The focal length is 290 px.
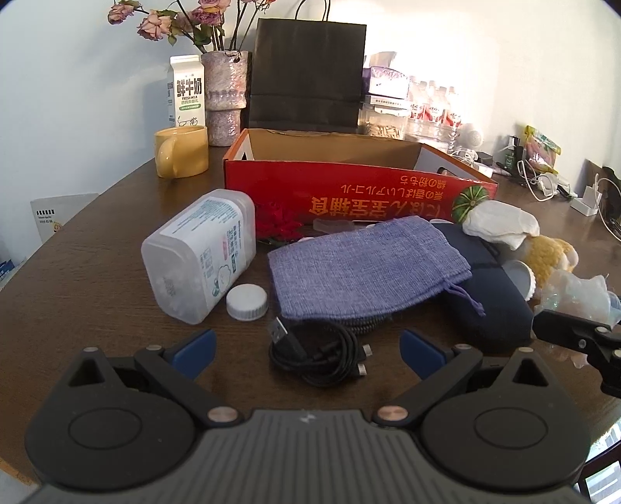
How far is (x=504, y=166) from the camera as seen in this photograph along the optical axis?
742mm

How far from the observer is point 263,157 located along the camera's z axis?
47.3 cm

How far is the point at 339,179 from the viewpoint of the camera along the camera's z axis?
0.279m

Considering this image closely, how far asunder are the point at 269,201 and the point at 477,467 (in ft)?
0.907

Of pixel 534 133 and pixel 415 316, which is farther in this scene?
pixel 534 133

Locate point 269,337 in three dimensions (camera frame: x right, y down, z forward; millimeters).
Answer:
(-25, 50, 180)

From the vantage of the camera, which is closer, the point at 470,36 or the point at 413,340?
the point at 413,340

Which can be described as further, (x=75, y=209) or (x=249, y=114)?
(x=75, y=209)

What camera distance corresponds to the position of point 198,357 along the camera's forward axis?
111mm

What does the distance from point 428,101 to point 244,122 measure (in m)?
0.496

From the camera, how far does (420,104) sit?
660 millimetres

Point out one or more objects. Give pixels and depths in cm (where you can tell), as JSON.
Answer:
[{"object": "coiled black USB cable", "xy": [316, 355]}, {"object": "toppled clear plastic jar", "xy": [202, 252]}, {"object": "purple drawstring pouch", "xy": [361, 268], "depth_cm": 21.4}, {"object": "open red cardboard box", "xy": [349, 194], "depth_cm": 29.0}, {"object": "dark blue case", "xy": [489, 295], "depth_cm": 17.8}, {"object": "wrap", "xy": [578, 291]}]

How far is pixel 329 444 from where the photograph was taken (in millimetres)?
49

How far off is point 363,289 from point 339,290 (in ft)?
0.058

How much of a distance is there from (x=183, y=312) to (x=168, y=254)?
0.145 feet

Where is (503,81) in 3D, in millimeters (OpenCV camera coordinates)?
(617, -560, 628)

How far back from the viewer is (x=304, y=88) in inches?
22.71

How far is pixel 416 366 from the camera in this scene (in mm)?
118
